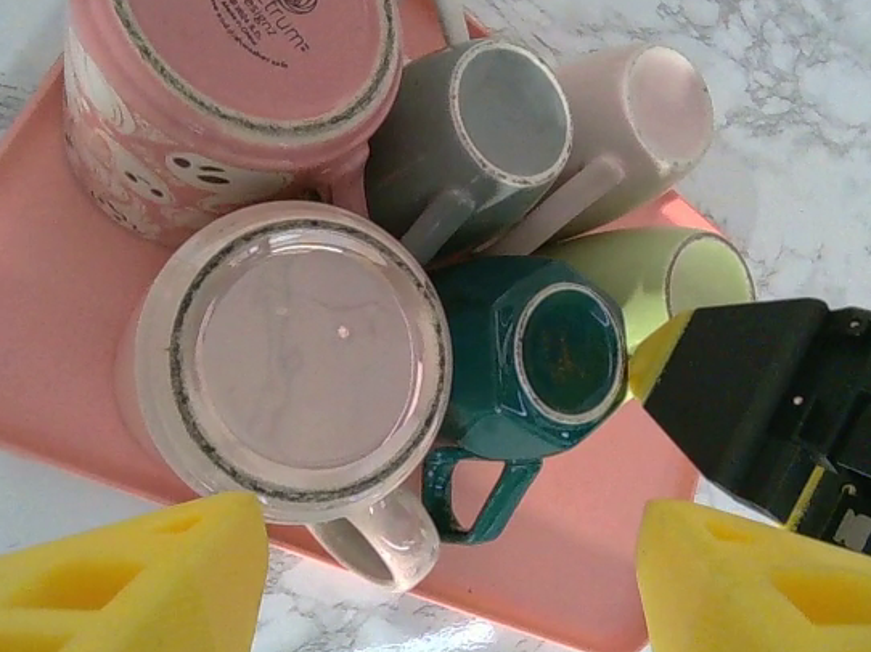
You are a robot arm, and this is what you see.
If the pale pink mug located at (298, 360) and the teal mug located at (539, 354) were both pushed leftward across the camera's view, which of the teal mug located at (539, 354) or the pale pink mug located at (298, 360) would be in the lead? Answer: the pale pink mug
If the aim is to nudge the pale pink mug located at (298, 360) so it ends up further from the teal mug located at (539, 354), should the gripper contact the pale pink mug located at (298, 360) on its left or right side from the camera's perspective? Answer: right
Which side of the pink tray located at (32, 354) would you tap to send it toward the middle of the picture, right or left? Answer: left
